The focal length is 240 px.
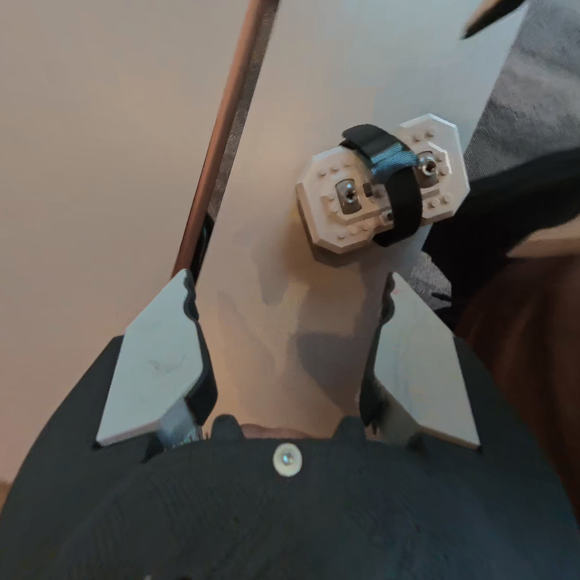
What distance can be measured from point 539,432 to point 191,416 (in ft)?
0.650

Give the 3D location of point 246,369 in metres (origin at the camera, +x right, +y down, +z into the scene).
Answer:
(-0.037, 0.068, 0.207)

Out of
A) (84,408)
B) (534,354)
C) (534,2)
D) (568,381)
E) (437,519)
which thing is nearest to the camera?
(437,519)

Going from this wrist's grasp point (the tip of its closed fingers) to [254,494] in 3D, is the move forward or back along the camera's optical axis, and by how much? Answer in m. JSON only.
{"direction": "back", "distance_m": 0.107}

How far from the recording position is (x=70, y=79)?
0.570 ft

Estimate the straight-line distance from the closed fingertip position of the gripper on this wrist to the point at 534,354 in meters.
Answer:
0.167

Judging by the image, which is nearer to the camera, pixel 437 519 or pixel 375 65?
pixel 437 519

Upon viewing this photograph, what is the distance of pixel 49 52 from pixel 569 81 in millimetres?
1397

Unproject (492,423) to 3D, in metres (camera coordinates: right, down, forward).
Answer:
(0.050, 0.033, 0.060)

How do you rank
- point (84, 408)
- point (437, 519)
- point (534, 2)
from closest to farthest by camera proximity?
1. point (437, 519)
2. point (84, 408)
3. point (534, 2)

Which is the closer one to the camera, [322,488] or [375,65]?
[322,488]

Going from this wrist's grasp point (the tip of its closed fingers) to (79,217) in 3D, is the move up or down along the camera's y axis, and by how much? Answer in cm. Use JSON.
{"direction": "up", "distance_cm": 4.1}

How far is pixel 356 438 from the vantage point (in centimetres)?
5.5

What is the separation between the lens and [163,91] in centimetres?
17.4

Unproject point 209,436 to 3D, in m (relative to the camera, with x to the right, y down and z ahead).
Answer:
(-0.071, 0.130, 0.215)

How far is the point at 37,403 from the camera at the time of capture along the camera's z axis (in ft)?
0.700

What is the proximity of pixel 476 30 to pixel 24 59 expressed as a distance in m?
0.289

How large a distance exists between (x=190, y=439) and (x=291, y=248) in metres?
0.145

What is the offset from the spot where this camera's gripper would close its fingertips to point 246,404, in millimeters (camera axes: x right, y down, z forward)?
(-37, 114, 59)

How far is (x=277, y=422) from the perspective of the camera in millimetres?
213

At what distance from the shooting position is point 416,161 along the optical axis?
0.129m

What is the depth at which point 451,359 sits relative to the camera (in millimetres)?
77

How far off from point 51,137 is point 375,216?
0.241 metres

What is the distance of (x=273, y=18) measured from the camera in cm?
17.5

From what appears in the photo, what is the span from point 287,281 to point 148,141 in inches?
5.76

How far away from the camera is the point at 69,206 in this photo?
0.188m

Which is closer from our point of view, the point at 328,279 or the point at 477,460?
the point at 477,460
